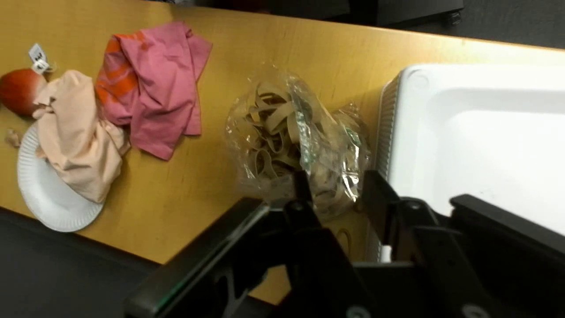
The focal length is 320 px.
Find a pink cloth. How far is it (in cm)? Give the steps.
Position in the image: (167, 88)
Endpoints: (142, 150), (158, 26)
Size in pixels = sqrt((158 - 142)^2 + (150 - 26)^2) = 125 px
Physical size ≈ 20.9 cm
Distance from the camera = focal length * physical size / size in pixels = 320 * 20.9 / 125 = 53.5 cm
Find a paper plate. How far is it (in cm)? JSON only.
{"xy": [53, 198], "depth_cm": 64.3}
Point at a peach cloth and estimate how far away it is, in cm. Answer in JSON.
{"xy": [81, 136], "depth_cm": 52.9}
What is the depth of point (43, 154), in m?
0.62
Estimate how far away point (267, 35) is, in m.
0.51
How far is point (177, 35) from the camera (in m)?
0.54
